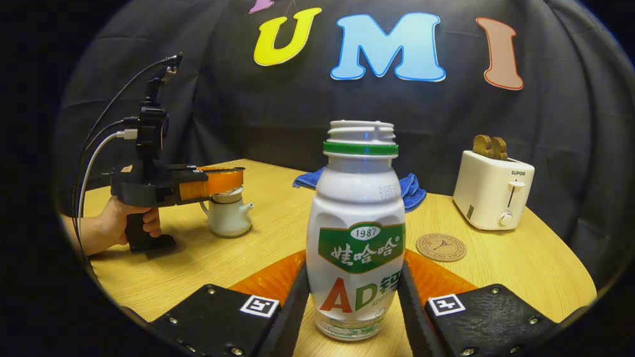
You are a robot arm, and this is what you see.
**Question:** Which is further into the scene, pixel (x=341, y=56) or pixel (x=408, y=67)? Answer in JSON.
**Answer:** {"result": "pixel (x=341, y=56)"}

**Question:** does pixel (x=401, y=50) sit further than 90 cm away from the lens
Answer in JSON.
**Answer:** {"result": false}

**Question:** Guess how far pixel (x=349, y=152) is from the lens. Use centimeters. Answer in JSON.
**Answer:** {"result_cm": 8.3}

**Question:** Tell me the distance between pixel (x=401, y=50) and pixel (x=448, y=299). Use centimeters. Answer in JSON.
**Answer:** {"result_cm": 65.6}

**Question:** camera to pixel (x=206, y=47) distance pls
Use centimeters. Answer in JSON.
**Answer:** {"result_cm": 76.5}

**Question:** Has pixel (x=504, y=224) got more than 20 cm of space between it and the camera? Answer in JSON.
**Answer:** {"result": true}

